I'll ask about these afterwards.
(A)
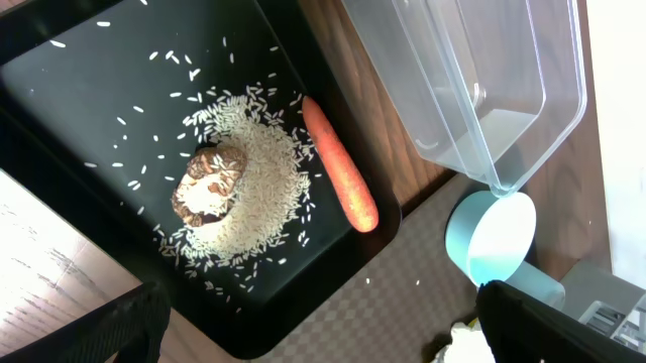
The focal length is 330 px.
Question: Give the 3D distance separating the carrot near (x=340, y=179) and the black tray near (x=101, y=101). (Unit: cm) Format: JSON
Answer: {"value_cm": 18.1}

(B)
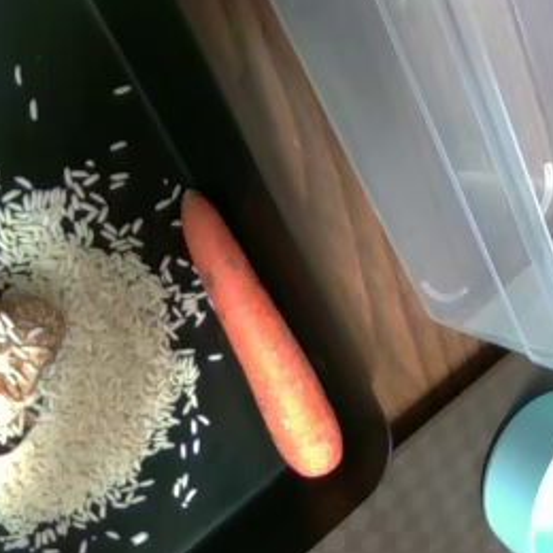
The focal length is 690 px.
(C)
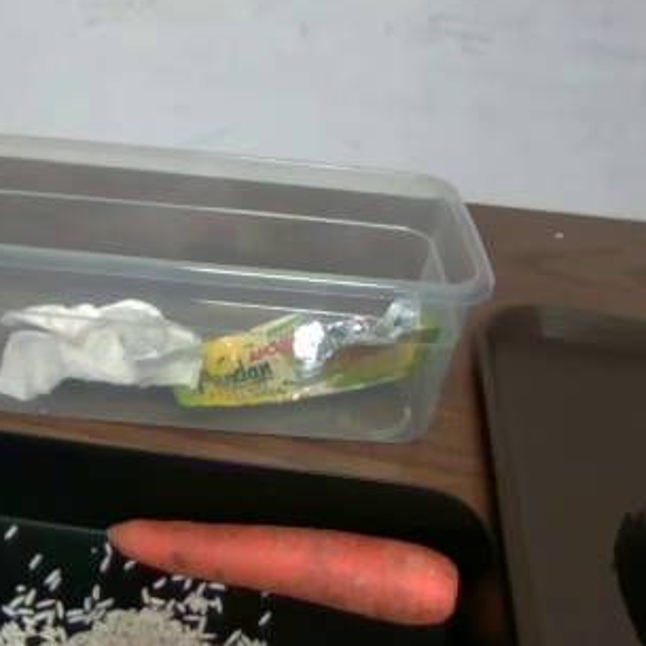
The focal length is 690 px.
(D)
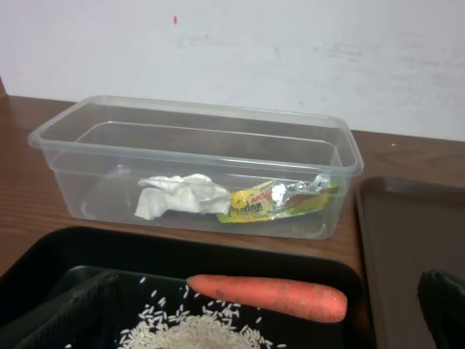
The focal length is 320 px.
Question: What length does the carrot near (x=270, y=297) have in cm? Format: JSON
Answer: {"value_cm": 13.9}

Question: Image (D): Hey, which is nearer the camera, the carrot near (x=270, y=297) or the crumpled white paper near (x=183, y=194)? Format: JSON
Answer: {"value": "carrot"}

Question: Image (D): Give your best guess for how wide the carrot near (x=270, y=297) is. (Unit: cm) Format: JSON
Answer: {"value_cm": 2.5}

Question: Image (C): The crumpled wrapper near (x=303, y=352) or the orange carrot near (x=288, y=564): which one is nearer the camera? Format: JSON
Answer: {"value": "orange carrot"}

